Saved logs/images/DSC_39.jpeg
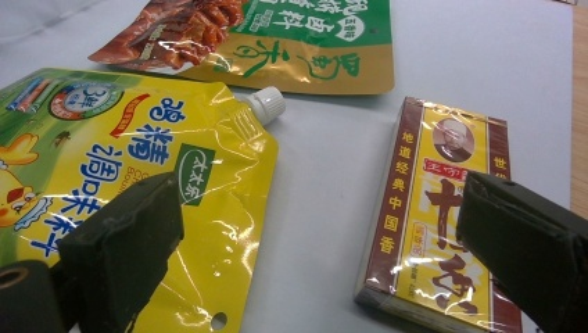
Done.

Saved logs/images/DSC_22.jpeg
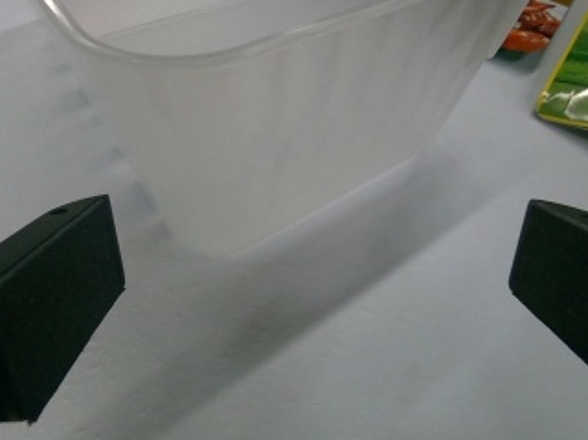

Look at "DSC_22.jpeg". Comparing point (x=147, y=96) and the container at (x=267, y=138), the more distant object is the container at (x=267, y=138).
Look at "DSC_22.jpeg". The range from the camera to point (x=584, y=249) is 7.5cm.
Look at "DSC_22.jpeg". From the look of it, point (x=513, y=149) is 19.5cm from the camera.
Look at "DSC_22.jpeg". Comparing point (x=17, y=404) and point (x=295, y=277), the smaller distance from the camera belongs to point (x=17, y=404).
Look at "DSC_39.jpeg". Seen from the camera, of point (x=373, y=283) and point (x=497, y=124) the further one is point (x=497, y=124).
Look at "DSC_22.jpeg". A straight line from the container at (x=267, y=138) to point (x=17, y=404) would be 7.5cm long.
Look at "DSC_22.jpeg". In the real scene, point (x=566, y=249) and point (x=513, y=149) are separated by 13.5cm, point to point.
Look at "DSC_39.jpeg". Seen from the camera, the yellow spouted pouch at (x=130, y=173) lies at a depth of 15.7cm.
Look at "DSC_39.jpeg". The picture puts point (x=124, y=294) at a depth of 6.3cm.
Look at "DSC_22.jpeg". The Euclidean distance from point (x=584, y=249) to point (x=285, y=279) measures 9.5cm.
